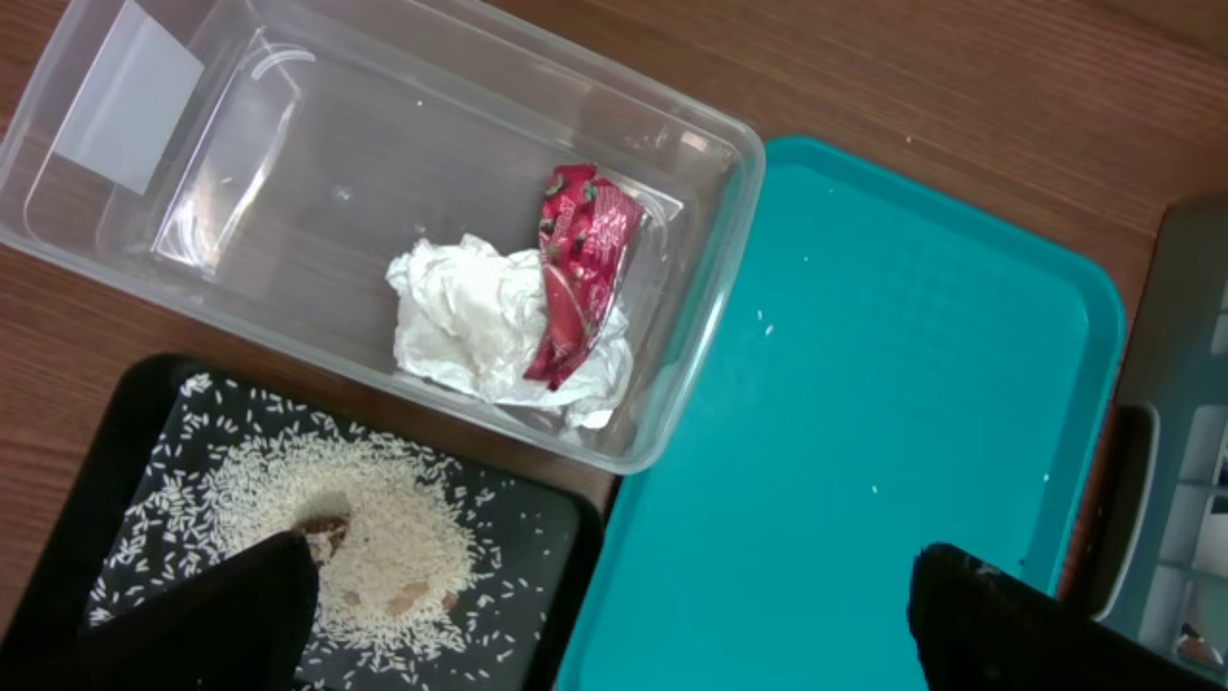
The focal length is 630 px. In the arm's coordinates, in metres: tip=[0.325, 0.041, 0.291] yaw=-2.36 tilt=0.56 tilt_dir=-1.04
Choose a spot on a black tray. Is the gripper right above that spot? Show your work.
Black tray: pixel (540, 519)
Going straight down, the gripper lands at: (541, 448)
Gap right in the picture ≈ 0.002 m
Gap up in the picture ≈ -0.047 m
Picture right, in the arm's axes = (cos(yaw), sin(yaw)) = (cos(-2.36), sin(-2.36)) = (-0.710, -0.704)
Picture up, in the arm's axes = (-sin(yaw), cos(yaw)) = (0.704, -0.710)
Move = gap right * picture right + gap up * picture up = 0.002 * (-0.710, -0.704) + (-0.047) * (0.704, -0.710) = (-0.035, 0.032) m
New position = tip + move = (0.325, 0.041) + (-0.035, 0.032) = (0.290, 0.073) m
Distance to move = sqrt((-0.035)^2 + 0.032^2) = 0.047 m
Lined up (within 0.02 m)? 0.047 >= 0.02, so no
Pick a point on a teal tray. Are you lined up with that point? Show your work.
Teal tray: pixel (889, 428)
Going straight down, the gripper lands at: (541, 448)
Gap right in the picture ≈ 0.235 m
Gap up in the picture ≈ 0.009 m
Picture right, in the arm's axes = (cos(yaw), sin(yaw)) = (cos(-2.36), sin(-2.36)) = (-0.710, -0.704)
Picture up, in the arm's axes = (-sin(yaw), cos(yaw)) = (0.704, -0.710)
Move = gap right * picture right + gap up * picture up = 0.235 * (-0.710, -0.704) + 0.009 * (0.704, -0.710) = (-0.161, -0.172) m
New position = tip + move = (0.325, 0.041) + (-0.161, -0.172) = (0.164, -0.131) m
Distance to move = sqrt((-0.161)^2 + (-0.172)^2) = 0.236 m
Lined up (within 0.02 m)? 0.236 >= 0.02, so no
